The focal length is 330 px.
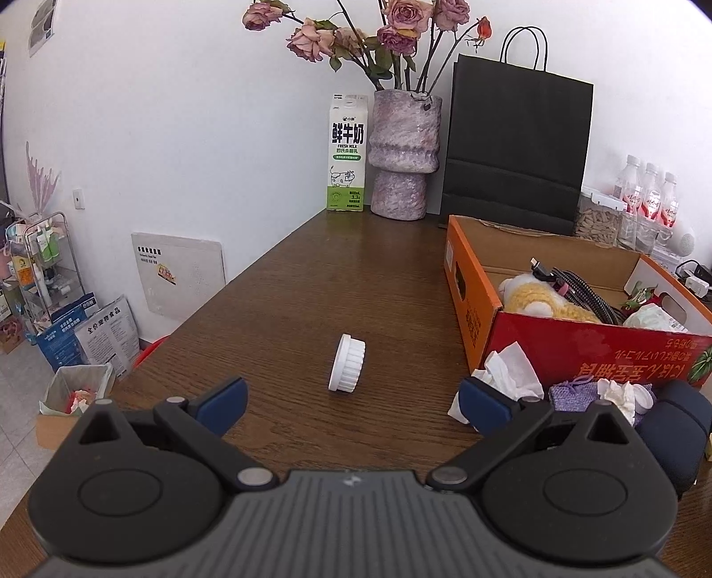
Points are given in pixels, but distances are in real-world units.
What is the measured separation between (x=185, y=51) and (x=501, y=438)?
1018mm

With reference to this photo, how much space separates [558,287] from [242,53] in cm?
81.2

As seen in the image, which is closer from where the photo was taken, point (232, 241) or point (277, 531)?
point (277, 531)

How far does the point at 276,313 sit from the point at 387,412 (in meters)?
0.15

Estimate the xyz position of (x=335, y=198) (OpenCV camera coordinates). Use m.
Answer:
(-0.035, -0.193, 0.626)

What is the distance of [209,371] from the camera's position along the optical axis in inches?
9.56

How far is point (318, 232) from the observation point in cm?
52.1

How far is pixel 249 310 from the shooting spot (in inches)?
12.63

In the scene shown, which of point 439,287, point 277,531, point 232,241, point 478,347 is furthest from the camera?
point 232,241

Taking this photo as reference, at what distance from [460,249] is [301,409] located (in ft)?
0.70

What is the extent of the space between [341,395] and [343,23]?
28.09 inches

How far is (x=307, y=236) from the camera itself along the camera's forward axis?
0.50 m

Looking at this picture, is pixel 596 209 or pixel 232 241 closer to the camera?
pixel 596 209

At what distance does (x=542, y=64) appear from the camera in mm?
462

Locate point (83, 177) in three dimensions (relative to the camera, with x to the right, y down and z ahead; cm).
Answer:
(-107.4, -47.9, 92.7)

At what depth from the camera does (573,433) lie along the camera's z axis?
0.222ft

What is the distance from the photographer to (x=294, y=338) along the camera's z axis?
0.939 ft

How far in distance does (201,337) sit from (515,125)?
1.846 ft

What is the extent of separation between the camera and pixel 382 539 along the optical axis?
43mm

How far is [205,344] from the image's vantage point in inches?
10.62

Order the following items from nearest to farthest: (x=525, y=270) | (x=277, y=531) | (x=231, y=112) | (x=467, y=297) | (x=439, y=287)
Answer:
(x=277, y=531) < (x=467, y=297) < (x=439, y=287) < (x=525, y=270) < (x=231, y=112)

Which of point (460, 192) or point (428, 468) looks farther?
point (460, 192)

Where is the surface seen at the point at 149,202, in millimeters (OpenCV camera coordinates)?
(-652, -303, 888)
